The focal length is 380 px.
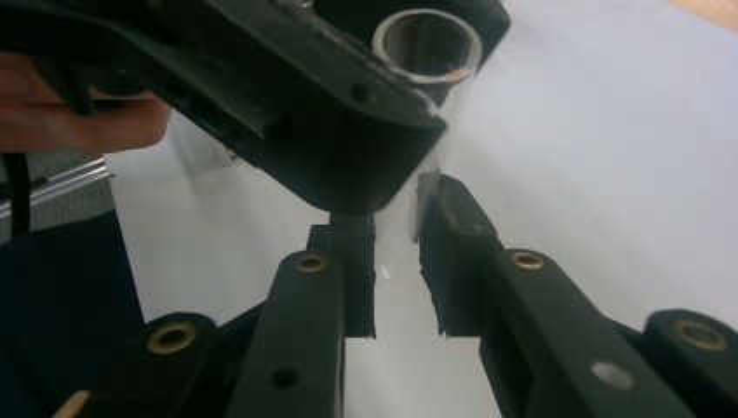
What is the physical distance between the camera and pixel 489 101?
284 millimetres

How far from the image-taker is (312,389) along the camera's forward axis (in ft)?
0.15

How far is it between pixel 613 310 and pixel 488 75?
19.5 centimetres

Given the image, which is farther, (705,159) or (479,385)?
(705,159)

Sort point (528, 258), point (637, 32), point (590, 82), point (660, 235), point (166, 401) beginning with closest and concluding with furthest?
point (166, 401) → point (528, 258) → point (660, 235) → point (590, 82) → point (637, 32)

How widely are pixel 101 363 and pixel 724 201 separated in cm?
39.7

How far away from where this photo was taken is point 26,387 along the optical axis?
0.23m

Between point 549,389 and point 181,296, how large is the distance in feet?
0.66

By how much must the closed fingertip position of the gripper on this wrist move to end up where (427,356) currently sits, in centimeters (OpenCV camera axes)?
(2.0, 6.5, 7.1)

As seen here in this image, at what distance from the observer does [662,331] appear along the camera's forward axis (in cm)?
5.8

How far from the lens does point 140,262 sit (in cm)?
22.1

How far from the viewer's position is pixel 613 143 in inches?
10.07

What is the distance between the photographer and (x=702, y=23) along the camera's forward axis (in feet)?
1.08

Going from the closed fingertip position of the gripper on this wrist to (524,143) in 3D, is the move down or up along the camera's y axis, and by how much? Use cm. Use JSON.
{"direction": "up", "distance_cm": 5.1}

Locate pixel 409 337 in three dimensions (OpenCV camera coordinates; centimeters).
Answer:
(2.1, 6.4, 19.0)

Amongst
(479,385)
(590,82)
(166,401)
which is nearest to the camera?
(166,401)

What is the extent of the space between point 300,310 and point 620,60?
356 millimetres

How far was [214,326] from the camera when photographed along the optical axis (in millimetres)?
61

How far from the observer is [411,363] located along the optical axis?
182 millimetres

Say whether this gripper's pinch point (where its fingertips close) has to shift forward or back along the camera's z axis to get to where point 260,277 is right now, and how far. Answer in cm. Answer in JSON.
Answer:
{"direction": "forward", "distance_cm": 9.9}

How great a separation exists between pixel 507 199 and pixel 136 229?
0.758 feet

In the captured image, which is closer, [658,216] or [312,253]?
[312,253]

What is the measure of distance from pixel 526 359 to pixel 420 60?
5.7cm

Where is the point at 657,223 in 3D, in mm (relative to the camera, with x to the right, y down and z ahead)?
(169, 9, 219)

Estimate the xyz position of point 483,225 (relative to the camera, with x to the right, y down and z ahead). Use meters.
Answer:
(0.024, 0.004, 0.079)

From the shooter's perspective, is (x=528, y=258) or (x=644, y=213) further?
(x=644, y=213)

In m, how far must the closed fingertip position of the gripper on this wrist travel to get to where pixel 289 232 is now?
0.13
